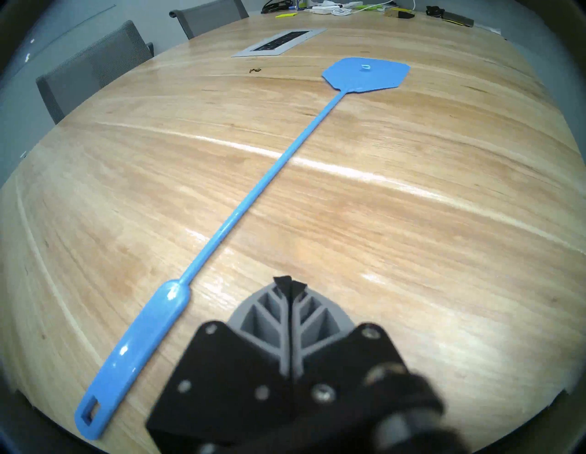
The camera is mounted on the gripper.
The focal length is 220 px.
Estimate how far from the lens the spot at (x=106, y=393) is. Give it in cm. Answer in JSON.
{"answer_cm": 9.1}
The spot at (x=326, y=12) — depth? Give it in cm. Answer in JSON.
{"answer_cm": 70.2}
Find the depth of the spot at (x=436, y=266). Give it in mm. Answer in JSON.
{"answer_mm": 117}
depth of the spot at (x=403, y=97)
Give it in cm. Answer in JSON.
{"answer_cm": 23.0}
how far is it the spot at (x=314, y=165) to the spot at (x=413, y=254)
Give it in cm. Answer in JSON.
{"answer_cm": 10.0}
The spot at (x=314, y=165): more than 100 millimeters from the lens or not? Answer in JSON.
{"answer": true}
